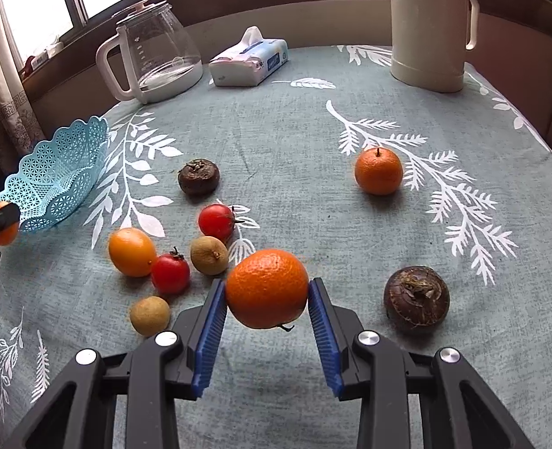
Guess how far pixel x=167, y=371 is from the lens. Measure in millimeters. Estimated at 63 mm.
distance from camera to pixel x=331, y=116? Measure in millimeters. About 297 mm from the camera.
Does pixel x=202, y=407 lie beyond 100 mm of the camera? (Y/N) Y
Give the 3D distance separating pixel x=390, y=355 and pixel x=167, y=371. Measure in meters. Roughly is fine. I'd say 0.06 m.
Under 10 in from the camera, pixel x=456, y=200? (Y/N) Y
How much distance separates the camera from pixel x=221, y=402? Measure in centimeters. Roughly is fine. 13 cm, roughly.
